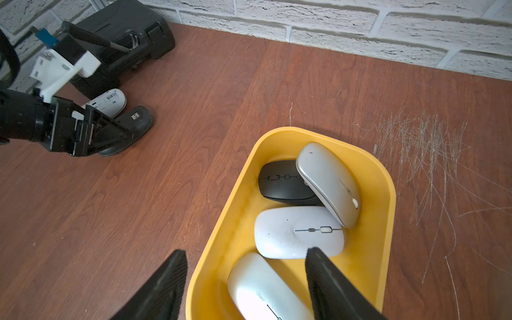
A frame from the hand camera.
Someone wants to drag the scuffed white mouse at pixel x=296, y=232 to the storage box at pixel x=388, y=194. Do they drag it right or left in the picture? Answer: right
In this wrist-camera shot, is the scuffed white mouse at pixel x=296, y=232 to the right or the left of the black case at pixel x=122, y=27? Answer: right
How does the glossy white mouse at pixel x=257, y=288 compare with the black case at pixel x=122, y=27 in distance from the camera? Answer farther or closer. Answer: closer
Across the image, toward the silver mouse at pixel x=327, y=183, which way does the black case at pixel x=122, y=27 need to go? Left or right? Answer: right
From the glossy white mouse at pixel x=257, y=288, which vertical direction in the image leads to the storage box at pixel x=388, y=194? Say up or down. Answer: up
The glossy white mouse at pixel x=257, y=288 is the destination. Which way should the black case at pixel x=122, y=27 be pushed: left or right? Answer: right
